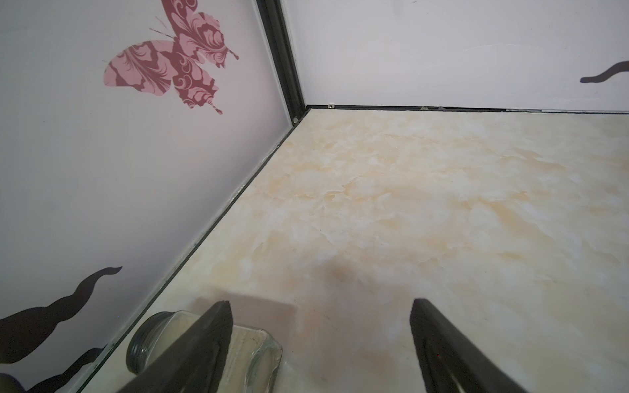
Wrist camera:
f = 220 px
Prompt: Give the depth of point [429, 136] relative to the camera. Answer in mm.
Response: 319 millimetres

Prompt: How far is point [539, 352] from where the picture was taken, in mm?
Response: 148 millimetres

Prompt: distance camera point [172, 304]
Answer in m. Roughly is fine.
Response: 0.23 metres

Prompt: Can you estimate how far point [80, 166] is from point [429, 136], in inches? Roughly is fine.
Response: 16 inches

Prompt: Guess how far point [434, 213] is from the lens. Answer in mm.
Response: 235 millimetres

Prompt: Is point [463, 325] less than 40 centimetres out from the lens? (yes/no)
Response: yes

